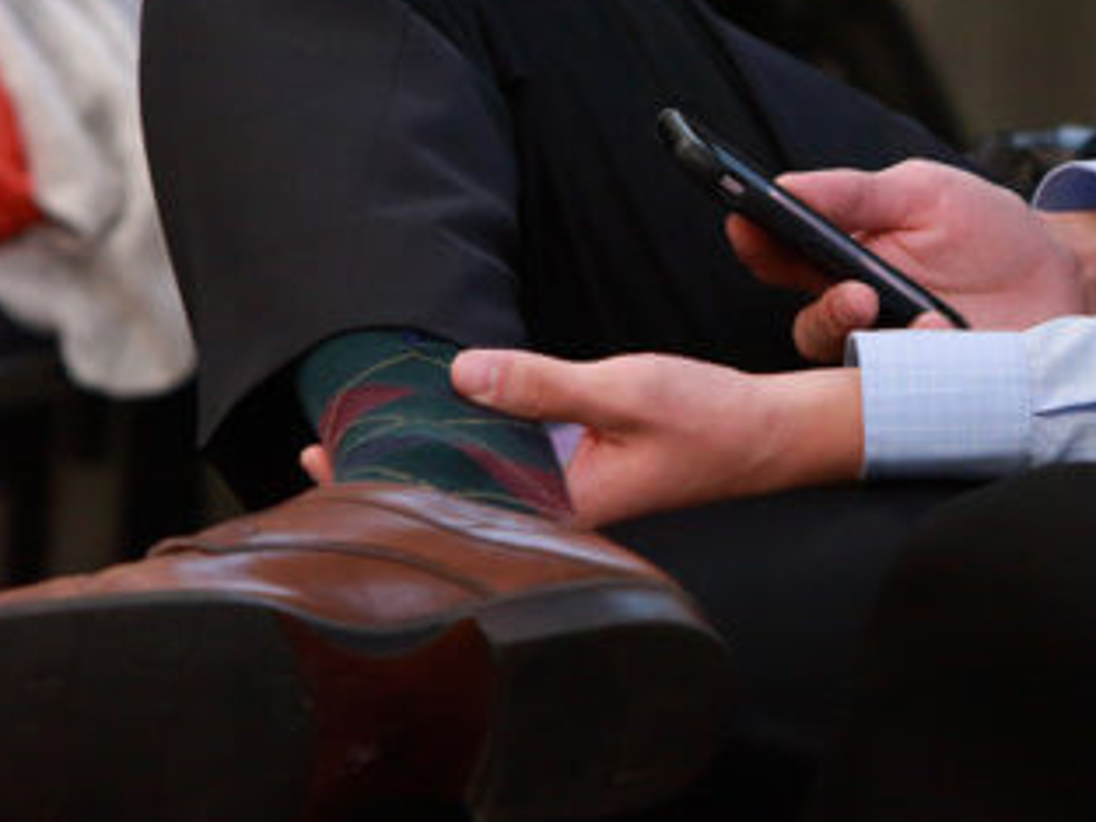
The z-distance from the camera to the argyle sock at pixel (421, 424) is 5.1 feet.
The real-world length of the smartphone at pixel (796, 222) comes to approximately 0.5 feet.
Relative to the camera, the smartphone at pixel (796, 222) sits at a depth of 5.6 feet.
